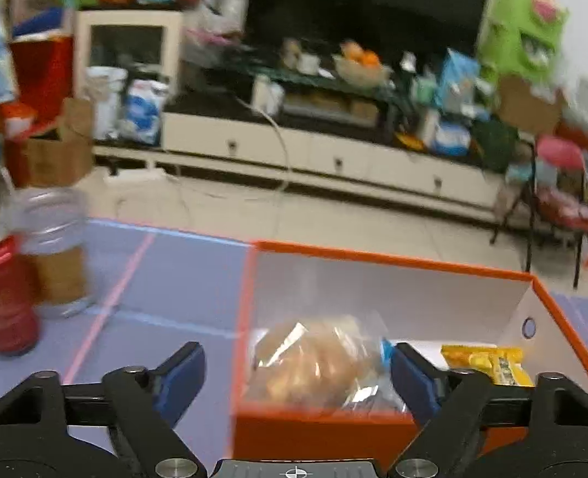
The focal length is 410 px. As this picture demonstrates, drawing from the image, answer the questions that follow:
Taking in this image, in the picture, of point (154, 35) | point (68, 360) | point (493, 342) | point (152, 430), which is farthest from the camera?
point (154, 35)

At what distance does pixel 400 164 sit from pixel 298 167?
38.7 centimetres

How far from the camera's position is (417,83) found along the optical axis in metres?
1.48

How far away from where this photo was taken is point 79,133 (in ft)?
4.54

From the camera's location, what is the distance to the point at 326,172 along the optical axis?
5.061 feet

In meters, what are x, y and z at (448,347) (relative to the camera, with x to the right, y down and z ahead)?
(0.146, 0.102, 0.358)

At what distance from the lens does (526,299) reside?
1.185 feet

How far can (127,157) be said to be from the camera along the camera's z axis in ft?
5.00

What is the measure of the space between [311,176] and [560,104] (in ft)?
3.81

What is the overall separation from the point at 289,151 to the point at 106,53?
36.37 inches

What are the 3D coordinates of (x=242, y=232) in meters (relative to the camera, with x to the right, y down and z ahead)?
(-0.167, -0.023, 1.322)

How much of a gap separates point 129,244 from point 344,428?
0.37m

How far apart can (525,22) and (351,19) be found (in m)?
0.83

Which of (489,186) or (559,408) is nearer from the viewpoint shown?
(559,408)

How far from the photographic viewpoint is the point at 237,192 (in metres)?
1.55

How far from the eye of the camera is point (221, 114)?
1.50m

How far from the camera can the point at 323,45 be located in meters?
1.58

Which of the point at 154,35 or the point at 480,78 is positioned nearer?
the point at 154,35

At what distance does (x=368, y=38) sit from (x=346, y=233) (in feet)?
2.78

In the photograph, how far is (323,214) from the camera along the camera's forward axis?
1521 millimetres

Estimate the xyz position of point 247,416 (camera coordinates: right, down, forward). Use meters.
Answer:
(-0.025, 0.093, 0.200)

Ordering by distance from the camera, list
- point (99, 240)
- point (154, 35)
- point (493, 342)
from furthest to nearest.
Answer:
point (154, 35) > point (99, 240) > point (493, 342)

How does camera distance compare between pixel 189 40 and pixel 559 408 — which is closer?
pixel 559 408
